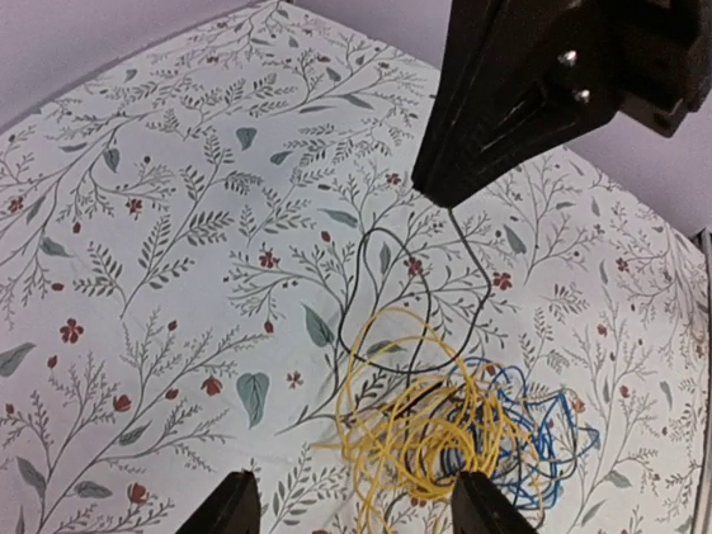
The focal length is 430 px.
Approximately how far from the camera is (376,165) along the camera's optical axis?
0.37m

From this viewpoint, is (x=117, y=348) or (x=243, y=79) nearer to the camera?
(x=117, y=348)

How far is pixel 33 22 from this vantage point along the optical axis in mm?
292

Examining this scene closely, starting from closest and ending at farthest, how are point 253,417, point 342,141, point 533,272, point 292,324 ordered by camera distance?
1. point 253,417
2. point 292,324
3. point 533,272
4. point 342,141

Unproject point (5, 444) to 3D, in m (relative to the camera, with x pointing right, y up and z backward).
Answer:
(-0.206, -0.103, -0.181)

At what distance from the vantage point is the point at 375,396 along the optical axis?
25.7 cm

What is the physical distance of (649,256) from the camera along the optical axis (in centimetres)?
40.5

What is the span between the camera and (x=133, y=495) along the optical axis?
0.19 metres

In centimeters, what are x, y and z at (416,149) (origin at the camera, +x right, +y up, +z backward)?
(5.8, 11.3, -40.1)

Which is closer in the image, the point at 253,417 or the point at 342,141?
the point at 253,417

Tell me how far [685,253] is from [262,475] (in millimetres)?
529

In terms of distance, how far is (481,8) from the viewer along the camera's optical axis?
112 mm

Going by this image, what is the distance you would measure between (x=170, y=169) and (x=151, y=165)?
1.8 centimetres

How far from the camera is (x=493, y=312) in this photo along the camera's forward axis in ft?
1.03

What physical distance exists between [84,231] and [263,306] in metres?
0.15

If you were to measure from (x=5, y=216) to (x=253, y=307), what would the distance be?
21.9 cm

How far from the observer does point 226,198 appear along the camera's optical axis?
0.32 meters
